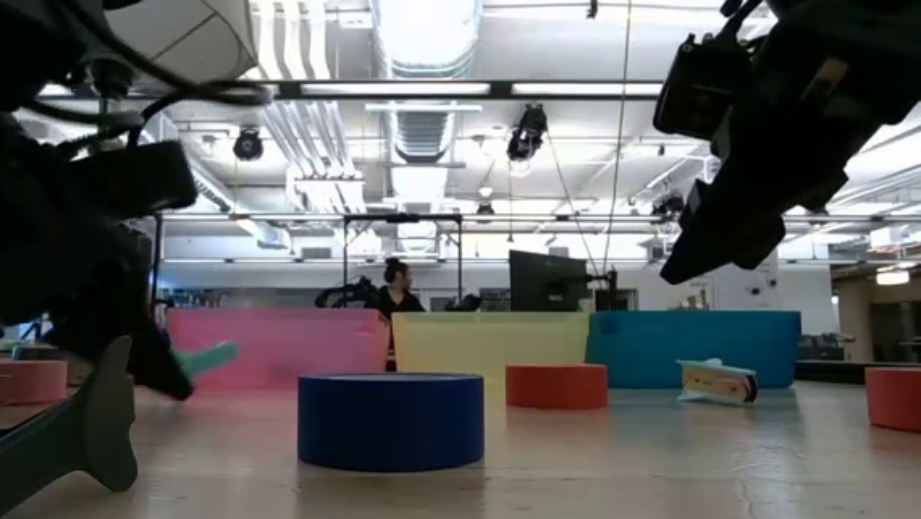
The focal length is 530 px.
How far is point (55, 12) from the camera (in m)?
0.21
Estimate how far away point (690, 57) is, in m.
0.31
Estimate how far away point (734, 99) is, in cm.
30.6
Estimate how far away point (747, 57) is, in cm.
29.0
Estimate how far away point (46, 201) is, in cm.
25.3
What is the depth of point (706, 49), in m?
0.29
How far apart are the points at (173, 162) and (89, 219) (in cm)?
8.8
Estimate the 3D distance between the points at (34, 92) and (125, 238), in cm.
9.9
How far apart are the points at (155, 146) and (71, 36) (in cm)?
6.6
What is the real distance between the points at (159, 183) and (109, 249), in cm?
8.4
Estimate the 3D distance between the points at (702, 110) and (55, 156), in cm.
36.1
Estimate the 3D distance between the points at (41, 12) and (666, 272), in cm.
32.6
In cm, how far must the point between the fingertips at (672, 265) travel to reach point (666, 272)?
1.6
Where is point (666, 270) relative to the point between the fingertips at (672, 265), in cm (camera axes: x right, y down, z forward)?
0.4, 0.2, 1.5
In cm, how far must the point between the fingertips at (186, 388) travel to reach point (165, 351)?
3.1
